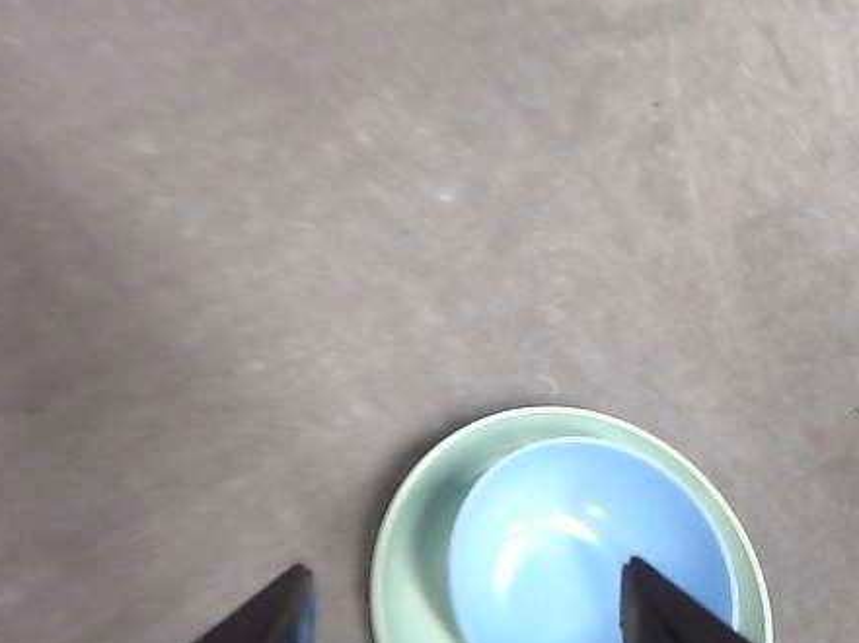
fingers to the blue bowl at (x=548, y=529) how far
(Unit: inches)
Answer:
about 13.6 in
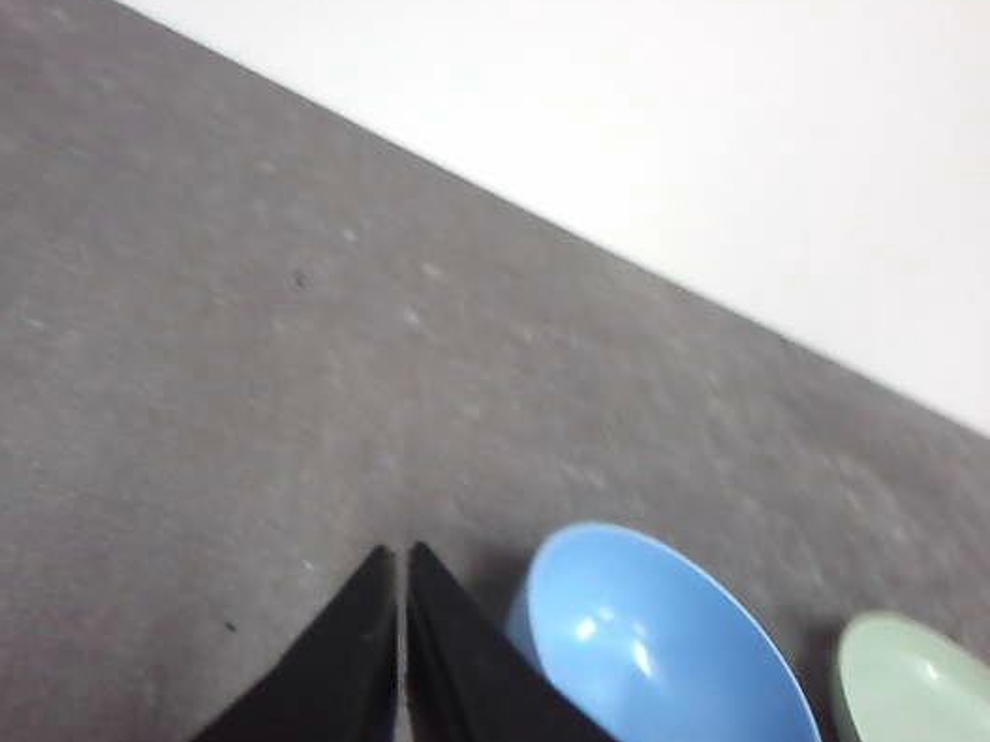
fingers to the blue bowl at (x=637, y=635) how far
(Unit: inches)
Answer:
about 11.6 in
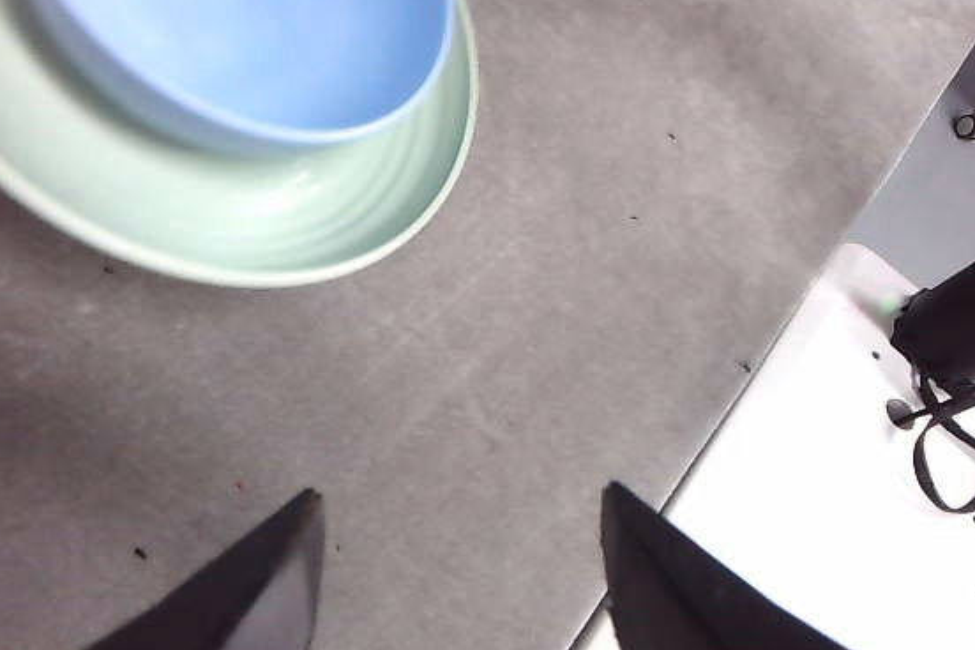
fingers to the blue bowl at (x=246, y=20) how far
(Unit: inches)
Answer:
about 10.8 in
